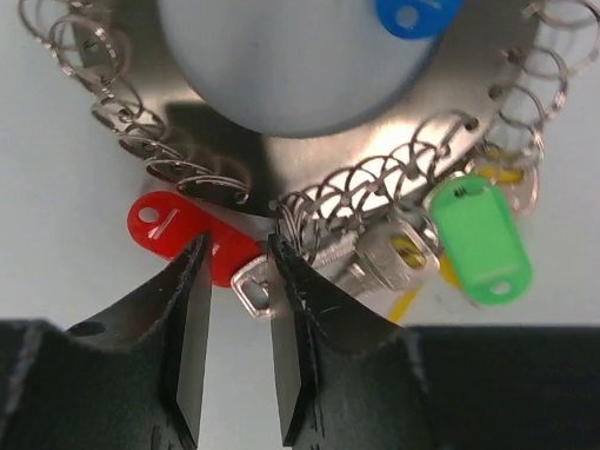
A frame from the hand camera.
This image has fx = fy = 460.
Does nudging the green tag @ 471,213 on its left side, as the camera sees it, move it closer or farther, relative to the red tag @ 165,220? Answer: farther
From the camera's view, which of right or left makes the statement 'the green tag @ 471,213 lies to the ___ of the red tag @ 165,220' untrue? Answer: left
